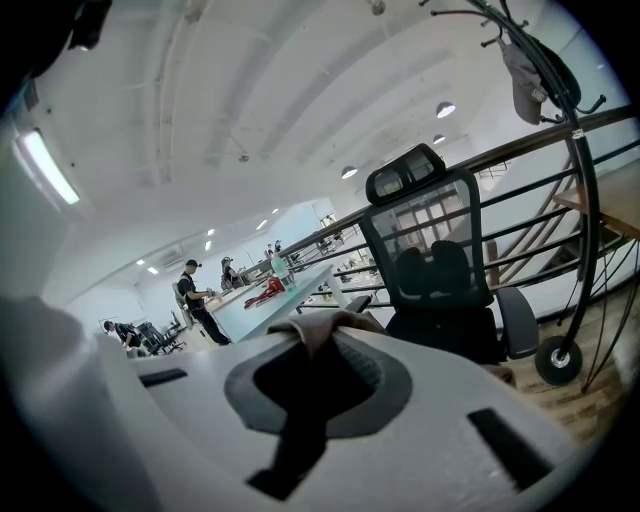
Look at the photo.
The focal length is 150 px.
Operator: how far behind the point at (x=402, y=244), depth-wise, is the point at (x=272, y=261) (mm)? Leave out the unit.
Robot: 298
Operator: Could you estimate how far the chair at (x=441, y=269) is from the camera (mm)? Leave out the unit.
Robot: 517
Operator: How far away from the viewer does the point at (x=432, y=201) sit (mm)? Leave out the unit.
Robot: 494
Operator: Please compute the straight-line distance between the point at (x=293, y=182) and the chair at (x=441, y=269). I need it in mm. Leave out the unit.
Robot: 4359
Operator: For the point at (x=214, y=154) and the point at (x=449, y=337), whose distance to the camera is larger?
Robot: point at (x=214, y=154)
Operator: At what distance from the camera does the point at (x=196, y=208) appear (mm)? Leave out the unit.
Robot: 2428
Operator: Can you measure the point at (x=196, y=208) to the point at (x=432, y=201) (mm)? Leave out the unit.
Robot: 3543
Operator: Give me the depth of the point at (x=293, y=182). I need it in mm. Leave out the unit.
Robot: 4114
